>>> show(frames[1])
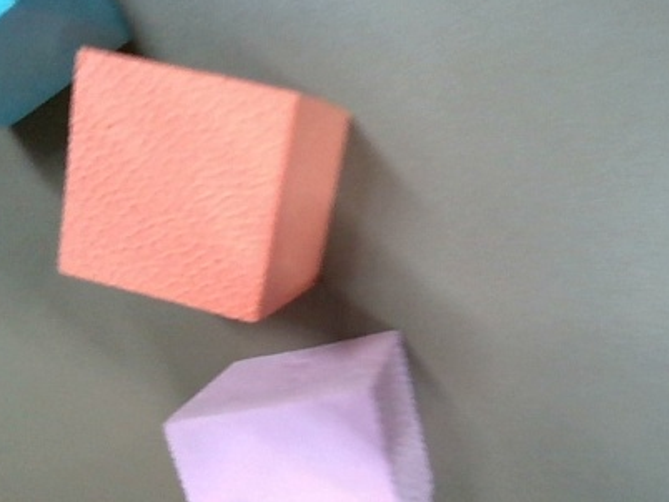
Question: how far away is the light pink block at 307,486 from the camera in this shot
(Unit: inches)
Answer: approximately 6.8 inches

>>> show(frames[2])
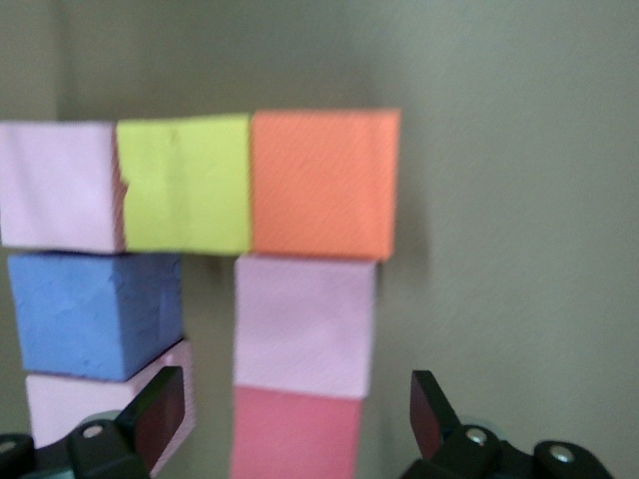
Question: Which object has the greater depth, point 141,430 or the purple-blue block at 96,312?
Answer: the purple-blue block at 96,312

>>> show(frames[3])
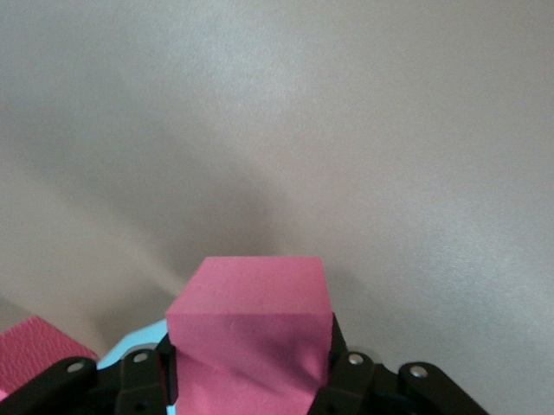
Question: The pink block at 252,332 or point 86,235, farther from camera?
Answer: point 86,235

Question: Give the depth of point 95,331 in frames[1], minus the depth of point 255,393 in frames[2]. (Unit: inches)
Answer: 3.0 inches

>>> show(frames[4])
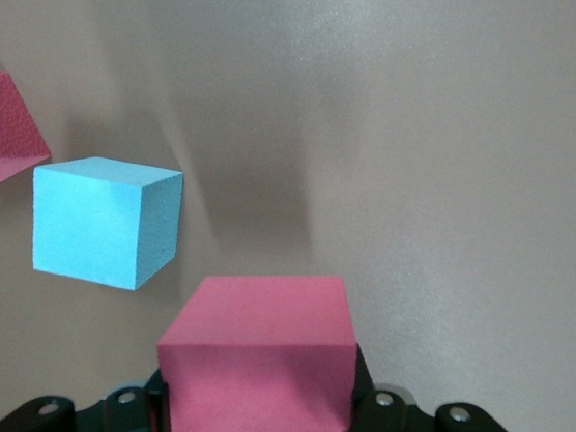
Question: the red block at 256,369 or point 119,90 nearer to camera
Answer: the red block at 256,369

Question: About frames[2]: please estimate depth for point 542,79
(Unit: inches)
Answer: approximately 7.7 inches

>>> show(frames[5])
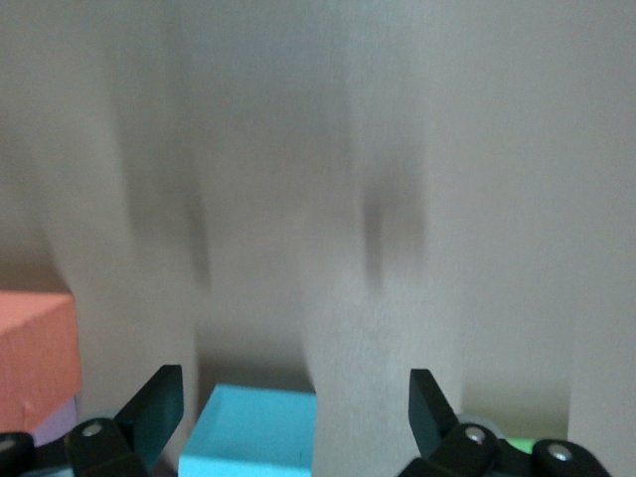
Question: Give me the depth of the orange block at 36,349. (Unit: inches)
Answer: approximately 7.7 inches

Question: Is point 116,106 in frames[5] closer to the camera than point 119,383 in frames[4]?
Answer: yes

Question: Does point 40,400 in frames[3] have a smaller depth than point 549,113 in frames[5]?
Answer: yes

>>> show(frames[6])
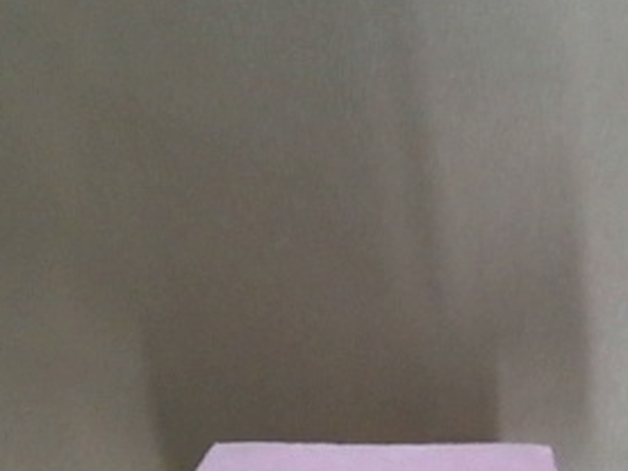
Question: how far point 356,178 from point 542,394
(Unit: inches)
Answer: approximately 2.4 inches

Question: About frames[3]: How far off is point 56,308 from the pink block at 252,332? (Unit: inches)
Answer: approximately 8.6 inches

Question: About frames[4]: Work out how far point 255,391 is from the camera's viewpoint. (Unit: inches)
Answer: approximately 4.8 inches

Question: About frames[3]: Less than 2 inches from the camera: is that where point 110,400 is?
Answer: no

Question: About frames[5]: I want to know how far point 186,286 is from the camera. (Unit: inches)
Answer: approximately 8.6 inches

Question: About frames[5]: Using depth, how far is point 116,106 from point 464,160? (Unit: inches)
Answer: approximately 7.3 inches

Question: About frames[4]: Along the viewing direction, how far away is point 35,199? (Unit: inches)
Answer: approximately 8.5 inches

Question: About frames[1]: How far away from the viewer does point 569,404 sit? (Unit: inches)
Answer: approximately 8.5 inches

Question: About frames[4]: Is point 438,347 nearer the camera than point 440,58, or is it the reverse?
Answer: point 440,58

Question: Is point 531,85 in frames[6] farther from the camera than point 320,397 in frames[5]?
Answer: no

